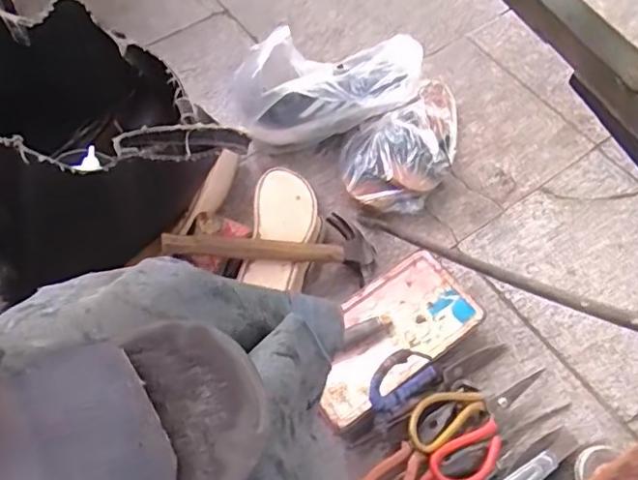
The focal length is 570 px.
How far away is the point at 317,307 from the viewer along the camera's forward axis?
378mm

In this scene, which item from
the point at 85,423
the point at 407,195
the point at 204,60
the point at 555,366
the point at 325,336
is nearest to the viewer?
the point at 85,423

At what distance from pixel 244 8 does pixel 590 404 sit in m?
0.805

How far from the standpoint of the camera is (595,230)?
0.768 metres

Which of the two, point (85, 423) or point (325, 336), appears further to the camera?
point (325, 336)

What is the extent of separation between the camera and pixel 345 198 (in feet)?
2.576

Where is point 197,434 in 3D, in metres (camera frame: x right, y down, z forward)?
(-0.047, 0.075, 0.220)

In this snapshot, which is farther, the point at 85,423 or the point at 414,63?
the point at 414,63

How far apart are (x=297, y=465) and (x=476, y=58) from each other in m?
0.797

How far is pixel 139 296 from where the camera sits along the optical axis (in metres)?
0.291

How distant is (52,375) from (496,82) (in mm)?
826

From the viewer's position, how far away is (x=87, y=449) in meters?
0.215

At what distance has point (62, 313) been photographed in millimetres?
276

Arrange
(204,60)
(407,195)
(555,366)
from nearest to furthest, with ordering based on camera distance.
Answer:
(555,366) < (407,195) < (204,60)

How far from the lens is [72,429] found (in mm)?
220

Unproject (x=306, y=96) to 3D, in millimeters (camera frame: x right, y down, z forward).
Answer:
(-16, -191, 756)

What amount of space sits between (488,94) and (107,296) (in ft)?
2.463

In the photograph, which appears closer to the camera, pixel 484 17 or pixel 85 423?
pixel 85 423

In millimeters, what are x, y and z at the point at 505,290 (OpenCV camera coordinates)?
(238, 65, 724)

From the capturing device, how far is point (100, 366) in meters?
0.230

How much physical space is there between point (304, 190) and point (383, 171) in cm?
10.6

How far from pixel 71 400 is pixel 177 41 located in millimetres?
845

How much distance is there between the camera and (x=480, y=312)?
0.666 meters
